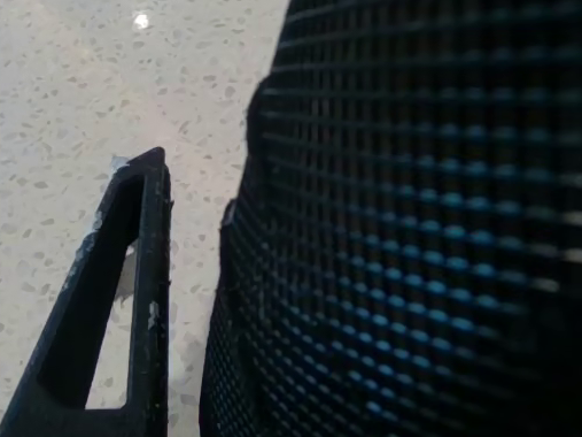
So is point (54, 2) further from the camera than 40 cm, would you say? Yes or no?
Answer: No.
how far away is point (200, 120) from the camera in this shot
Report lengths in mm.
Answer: 240 mm.
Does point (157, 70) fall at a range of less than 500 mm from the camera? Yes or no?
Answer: Yes.
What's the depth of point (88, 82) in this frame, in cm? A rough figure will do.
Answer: 25 cm.
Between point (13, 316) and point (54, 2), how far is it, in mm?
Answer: 131 mm.
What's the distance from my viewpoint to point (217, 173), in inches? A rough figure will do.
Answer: 9 in.
